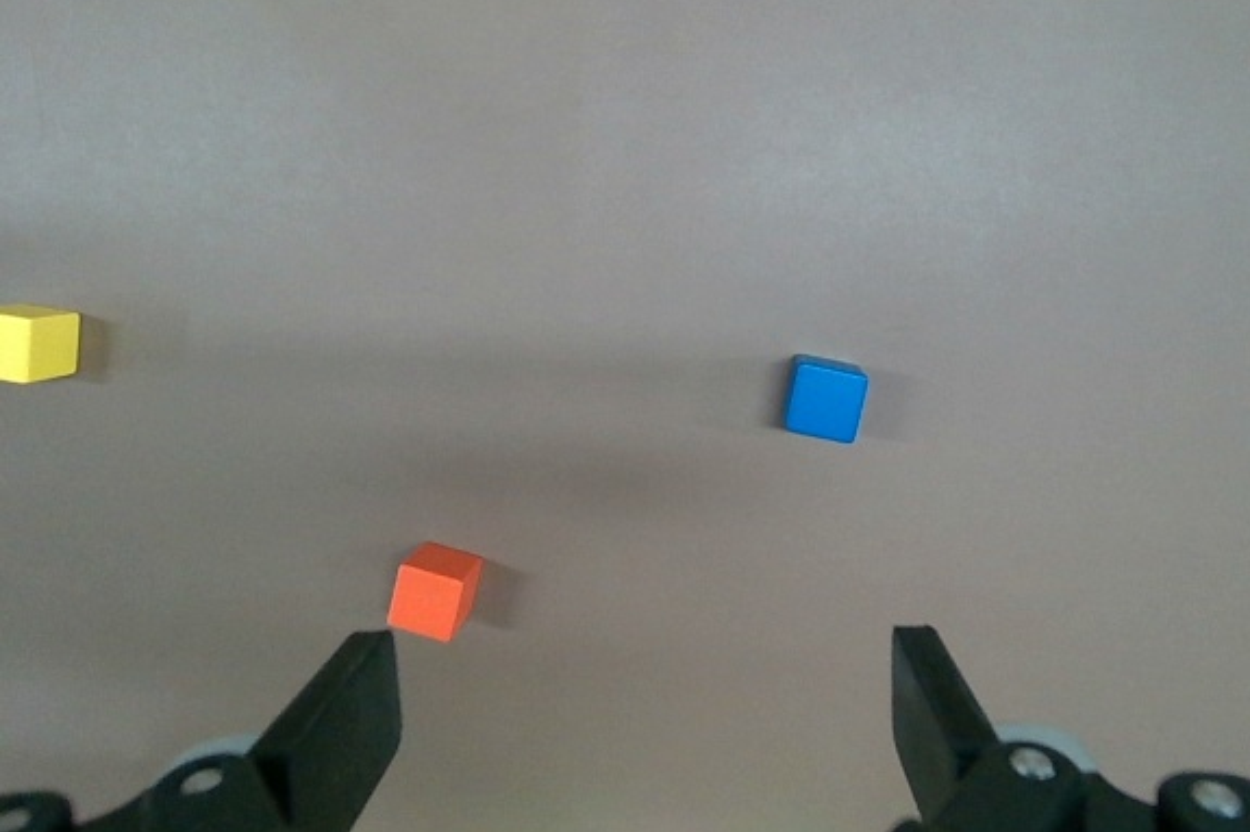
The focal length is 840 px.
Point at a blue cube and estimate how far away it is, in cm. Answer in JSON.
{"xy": [827, 398], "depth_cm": 58.5}
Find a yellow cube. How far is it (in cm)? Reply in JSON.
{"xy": [40, 344], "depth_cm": 62.4}
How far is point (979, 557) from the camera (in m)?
0.642
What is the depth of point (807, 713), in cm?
66.5
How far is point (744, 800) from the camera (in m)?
0.678
